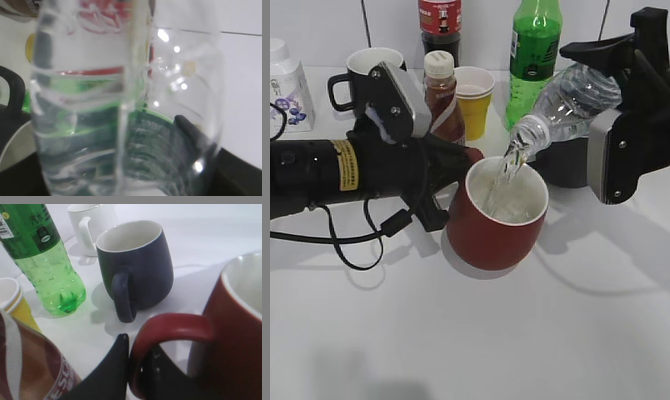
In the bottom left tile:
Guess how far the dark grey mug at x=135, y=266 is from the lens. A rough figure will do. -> 21 centimeters
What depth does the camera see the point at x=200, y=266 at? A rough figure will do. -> 30 centimeters
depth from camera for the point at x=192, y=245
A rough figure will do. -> 35 centimeters
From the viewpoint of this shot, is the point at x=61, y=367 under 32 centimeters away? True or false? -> True
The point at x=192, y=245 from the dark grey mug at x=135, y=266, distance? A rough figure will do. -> 18 centimeters
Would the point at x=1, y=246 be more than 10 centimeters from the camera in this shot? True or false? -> True
